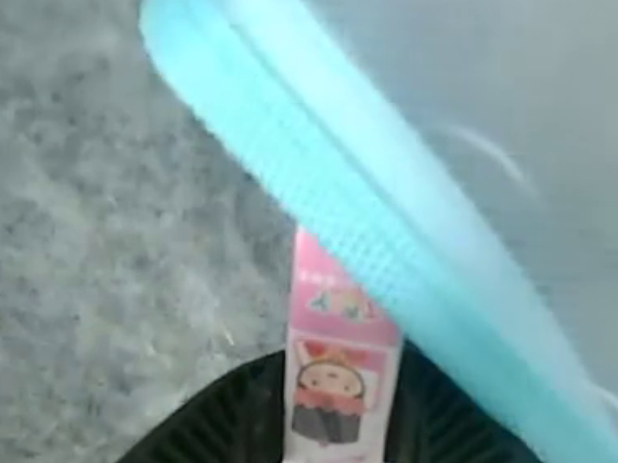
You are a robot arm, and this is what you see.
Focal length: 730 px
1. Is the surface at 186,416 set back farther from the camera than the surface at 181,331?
no
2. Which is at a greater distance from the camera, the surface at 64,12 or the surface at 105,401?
surface at 105,401
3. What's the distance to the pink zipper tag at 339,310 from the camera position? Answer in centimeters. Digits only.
10.9
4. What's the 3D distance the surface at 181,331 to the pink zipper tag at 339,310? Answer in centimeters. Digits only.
3.5
